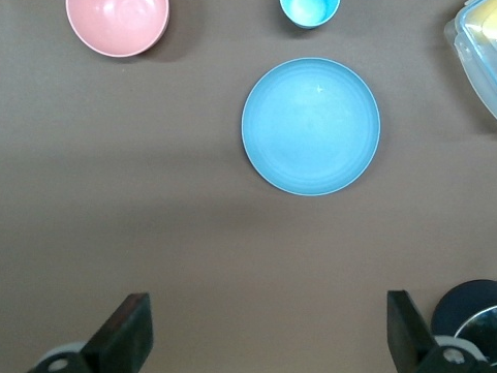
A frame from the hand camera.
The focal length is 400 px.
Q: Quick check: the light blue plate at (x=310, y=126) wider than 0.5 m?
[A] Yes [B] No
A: [B] No
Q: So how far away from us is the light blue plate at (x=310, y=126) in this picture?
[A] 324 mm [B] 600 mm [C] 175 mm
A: [B] 600 mm
